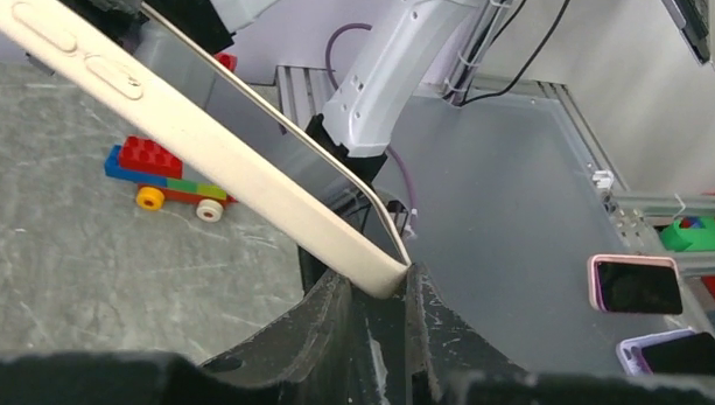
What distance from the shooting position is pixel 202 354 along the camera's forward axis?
1.651 feet

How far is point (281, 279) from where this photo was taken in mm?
575

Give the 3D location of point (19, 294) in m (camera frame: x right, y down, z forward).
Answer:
(-0.318, 0.087, 0.500)

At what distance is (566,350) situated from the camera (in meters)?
0.60

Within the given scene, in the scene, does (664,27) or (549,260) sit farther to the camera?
(664,27)

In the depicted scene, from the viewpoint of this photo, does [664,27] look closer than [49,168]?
No

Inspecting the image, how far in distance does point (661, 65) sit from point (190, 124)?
4.510 feet

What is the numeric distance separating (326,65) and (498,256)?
0.41 m

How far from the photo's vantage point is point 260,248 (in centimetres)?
59.3

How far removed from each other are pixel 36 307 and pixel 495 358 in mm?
534

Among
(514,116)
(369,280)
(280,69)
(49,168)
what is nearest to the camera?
(369,280)

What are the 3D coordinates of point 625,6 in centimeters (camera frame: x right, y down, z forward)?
(55.6, -40.7, 99.9)

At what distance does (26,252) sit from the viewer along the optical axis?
52.8 centimetres

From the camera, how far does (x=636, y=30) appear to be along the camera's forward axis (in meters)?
1.07

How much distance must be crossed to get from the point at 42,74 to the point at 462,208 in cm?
57.8

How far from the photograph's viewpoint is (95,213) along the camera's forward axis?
0.57m

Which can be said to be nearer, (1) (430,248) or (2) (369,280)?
(2) (369,280)

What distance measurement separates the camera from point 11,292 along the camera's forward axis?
0.50 meters

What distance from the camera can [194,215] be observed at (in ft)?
1.97

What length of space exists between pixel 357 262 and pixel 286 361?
0.06m

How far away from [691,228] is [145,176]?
0.84 m

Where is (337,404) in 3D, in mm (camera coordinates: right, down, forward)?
(-3, 37, 92)

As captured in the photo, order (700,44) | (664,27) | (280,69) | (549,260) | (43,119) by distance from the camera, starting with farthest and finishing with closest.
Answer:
(664,27), (280,69), (549,260), (43,119), (700,44)
